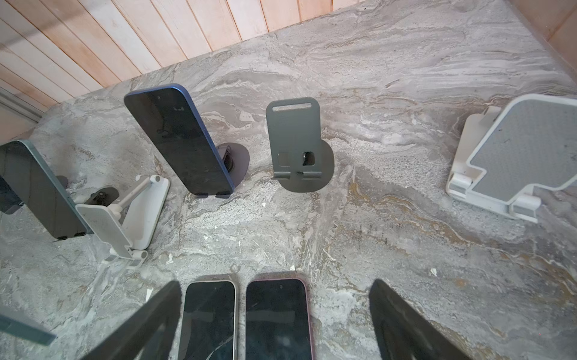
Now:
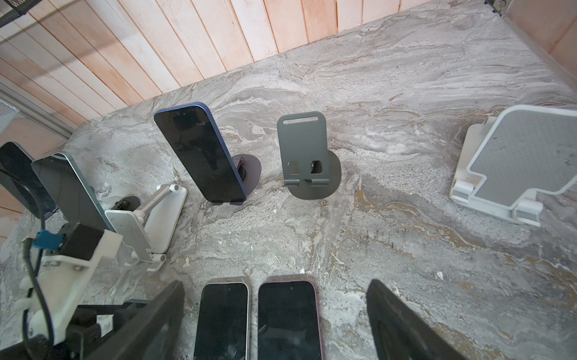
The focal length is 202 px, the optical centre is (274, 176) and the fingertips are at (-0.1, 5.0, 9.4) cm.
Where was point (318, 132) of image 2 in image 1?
[310, 120]
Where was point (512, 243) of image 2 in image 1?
[507, 239]
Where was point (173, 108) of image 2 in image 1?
[145, 90]
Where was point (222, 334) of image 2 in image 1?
[208, 334]
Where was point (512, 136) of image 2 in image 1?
[518, 128]
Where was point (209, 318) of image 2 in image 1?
[194, 318]
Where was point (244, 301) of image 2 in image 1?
[231, 300]
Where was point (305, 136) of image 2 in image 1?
[297, 124]
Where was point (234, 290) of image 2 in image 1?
[220, 289]
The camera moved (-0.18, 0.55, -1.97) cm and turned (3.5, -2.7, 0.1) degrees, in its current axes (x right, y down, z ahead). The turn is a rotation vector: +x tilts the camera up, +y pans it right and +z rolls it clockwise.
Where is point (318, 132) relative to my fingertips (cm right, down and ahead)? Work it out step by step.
Same point in image 1: (310, 120)
Lens distortion: small
Without the rotation = (310, 120) rotated by (-3.5, 2.7, -0.1) degrees = (319, 133)
Shift in x = 319 − 318 = 1 px, too small to triangulate
Depth by eye ≈ 23.0 cm
Right of the camera ≈ 5.0 cm
Down from the camera ≈ -4.7 cm
Offset = (right, down, depth) − fingertips = (5.0, -4.7, 23.0) − (-0.1, 5.0, 9.4) = (5.1, -9.7, 13.6) cm
If I closed now, would that point be between the fingertips? no
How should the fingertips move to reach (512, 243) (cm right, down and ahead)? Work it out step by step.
Same point in image 1: (507, 239)
Lens distortion: small
Without the rotation = (507, 239) rotated by (-3.5, 2.7, -0.1) degrees = (536, 257)
Shift in x = 536 − 512 = 24 px
Pixels from centre = 536 − 274 = 262 px
Depth = (focal length × move right − pixels from centre × move ahead) ÷ shift = (202 × (-0.18) − 262 × (-1.97)) ÷ 24 = (-36.36 − (-516.14)) ÷ 24 = 479.78 ÷ 24 = 20.0 cm
Right of the camera ≈ 23.7 cm
Down from the camera ≈ 6.2 cm
Offset = (right, down, depth) − fingertips = (23.7, 6.2, 20.0) − (-0.1, 5.0, 9.4) = (23.8, 1.2, 10.6) cm
If I closed now, would that point be between the fingertips? no
